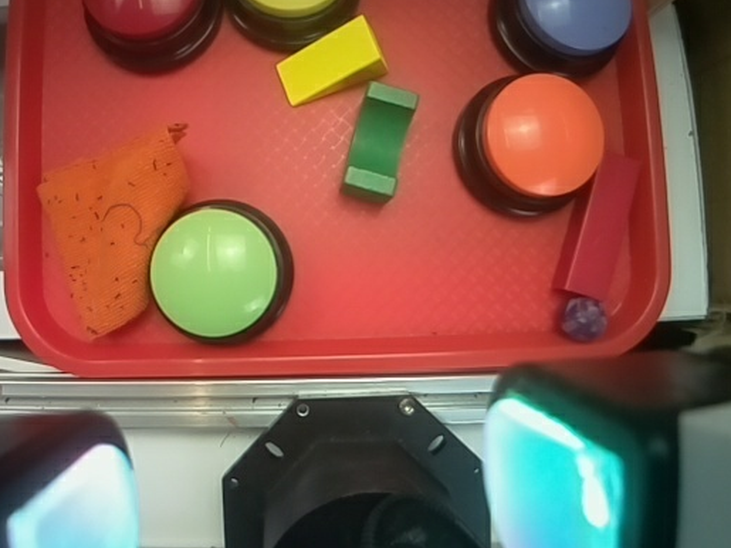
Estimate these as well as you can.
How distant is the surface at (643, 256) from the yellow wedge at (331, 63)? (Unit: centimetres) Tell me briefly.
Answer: Around 22.8 cm.
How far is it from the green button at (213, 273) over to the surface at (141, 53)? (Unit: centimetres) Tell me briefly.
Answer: I get 14.2 cm.
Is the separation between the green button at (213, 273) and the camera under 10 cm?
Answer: No.
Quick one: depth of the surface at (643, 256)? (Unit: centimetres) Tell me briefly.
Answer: I'd estimate 30.5 cm.
